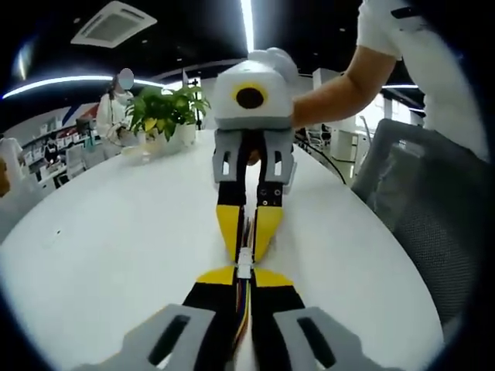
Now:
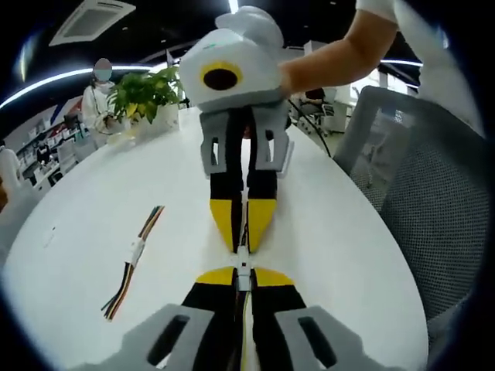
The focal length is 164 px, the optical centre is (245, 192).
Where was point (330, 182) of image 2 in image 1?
[349, 209]
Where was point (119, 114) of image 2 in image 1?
[135, 127]
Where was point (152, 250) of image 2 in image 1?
[184, 270]
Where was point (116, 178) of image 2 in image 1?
[132, 191]
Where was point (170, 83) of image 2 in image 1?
[190, 103]
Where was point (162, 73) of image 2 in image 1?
[183, 91]
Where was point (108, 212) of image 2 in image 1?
[126, 224]
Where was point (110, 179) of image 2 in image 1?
[126, 191]
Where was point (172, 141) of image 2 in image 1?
[190, 162]
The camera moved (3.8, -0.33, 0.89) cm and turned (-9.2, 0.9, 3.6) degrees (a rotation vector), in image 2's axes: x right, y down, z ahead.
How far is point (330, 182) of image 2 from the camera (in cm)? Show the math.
In image 1: (349, 209)
Lens distortion: too large to triangulate
Depth by eye ~ 22.2 cm
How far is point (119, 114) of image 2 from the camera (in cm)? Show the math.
In image 1: (135, 127)
Lens distortion: too large to triangulate
Depth by eye ~ 50.0 cm
